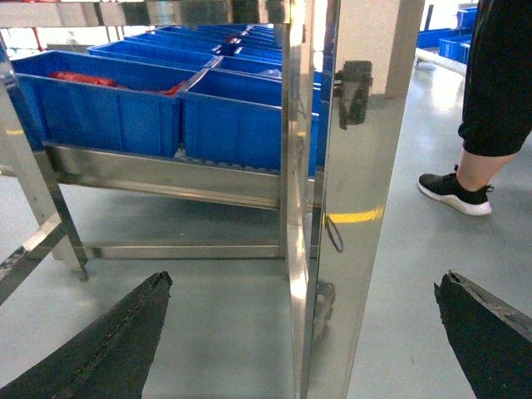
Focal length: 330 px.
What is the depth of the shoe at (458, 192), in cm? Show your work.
Real span ≈ 28.2 cm
Edges: (422, 175), (490, 207)
Span in the image = √((490 − 422)² + (207 − 175)²) = 75 px
Depth = focal length × real span ÷ span in the image = 330 × 28.2 ÷ 75 = 124.1 cm
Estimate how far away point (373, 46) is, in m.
0.15
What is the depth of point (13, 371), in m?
0.69
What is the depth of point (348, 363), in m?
0.29
